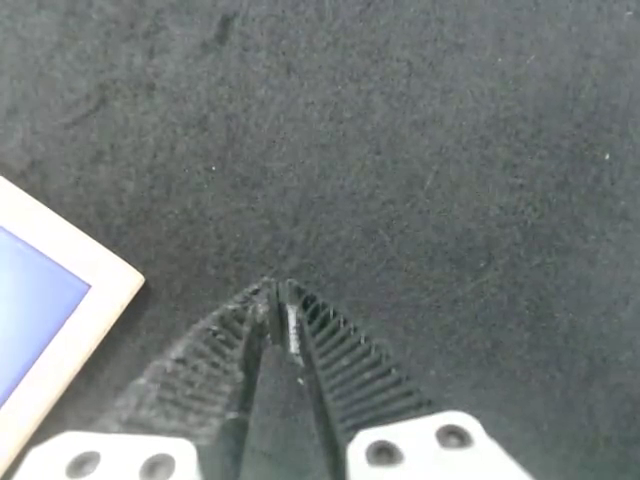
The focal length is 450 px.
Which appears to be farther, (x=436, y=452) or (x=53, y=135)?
(x=53, y=135)

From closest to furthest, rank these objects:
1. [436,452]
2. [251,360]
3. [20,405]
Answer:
[436,452], [251,360], [20,405]

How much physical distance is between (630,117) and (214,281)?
15.3 cm

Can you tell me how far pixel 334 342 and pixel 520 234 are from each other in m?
0.087

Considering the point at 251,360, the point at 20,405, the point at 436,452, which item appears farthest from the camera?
the point at 20,405

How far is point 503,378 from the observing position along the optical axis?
0.507 feet

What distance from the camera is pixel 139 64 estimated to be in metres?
0.142

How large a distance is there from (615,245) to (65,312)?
18.1cm

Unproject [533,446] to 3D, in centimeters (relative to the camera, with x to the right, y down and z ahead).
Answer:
(7.5, 7.3, 15.6)

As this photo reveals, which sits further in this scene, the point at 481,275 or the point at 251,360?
the point at 481,275

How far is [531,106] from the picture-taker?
154 millimetres

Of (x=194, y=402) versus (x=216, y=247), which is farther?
(x=216, y=247)

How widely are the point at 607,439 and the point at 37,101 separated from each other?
0.219 m

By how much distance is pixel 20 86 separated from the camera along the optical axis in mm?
138

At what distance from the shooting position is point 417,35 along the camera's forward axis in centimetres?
15.0

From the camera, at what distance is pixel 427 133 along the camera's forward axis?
0.495ft

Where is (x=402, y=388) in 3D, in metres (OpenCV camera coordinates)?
(0.017, 0.030, 0.089)

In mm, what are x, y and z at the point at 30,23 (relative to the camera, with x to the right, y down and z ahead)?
(-87, -64, 138)

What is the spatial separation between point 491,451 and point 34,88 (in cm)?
15.3

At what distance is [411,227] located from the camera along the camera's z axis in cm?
15.1

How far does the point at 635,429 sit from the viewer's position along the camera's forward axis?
0.524 feet

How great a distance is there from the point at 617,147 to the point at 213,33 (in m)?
0.141

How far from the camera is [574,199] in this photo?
6.15 inches
